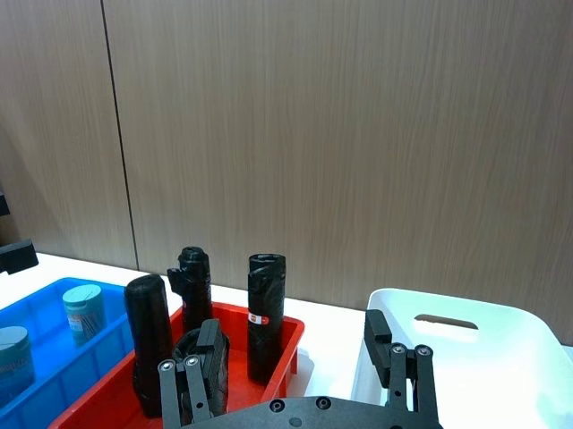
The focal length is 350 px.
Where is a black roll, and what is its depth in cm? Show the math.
Pixel: (267, 268)
Edges: (265, 383), (267, 254)
Apparent span = √((267 − 265)² + (383 − 254)²) = 129 px
True span ≈ 16.5 cm
Distance = focal length × true span / apparent span = 350 × 16.5 / 129 = 44.8 cm
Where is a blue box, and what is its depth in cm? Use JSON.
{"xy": [68, 368], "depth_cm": 38.7}
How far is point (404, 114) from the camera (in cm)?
50.7
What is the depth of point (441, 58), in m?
0.47
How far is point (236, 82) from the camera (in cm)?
56.8
